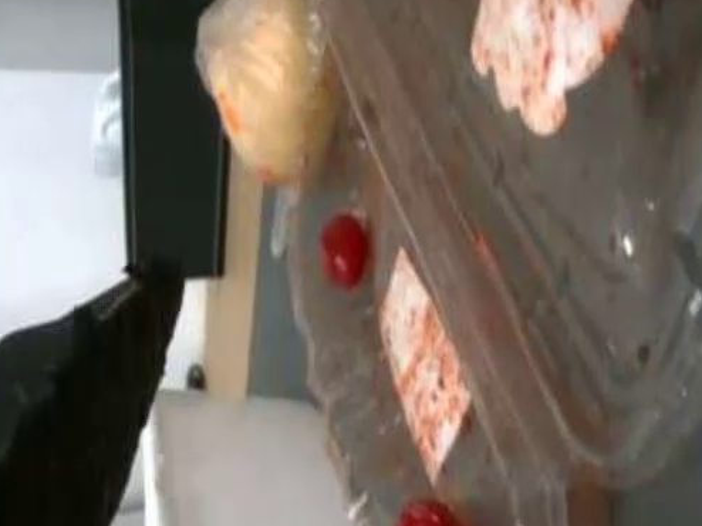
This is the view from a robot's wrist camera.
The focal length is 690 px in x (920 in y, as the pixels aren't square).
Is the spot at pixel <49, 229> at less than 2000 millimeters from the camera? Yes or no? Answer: yes
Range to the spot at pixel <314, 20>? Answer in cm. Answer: 33.4 centimeters
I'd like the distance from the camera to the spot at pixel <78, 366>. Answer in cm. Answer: 9.8 centimeters
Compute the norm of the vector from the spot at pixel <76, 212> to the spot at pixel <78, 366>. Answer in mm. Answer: 820 millimeters
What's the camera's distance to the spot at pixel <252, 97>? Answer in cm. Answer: 33.2 centimeters
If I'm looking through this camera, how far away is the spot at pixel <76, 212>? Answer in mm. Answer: 862 millimeters
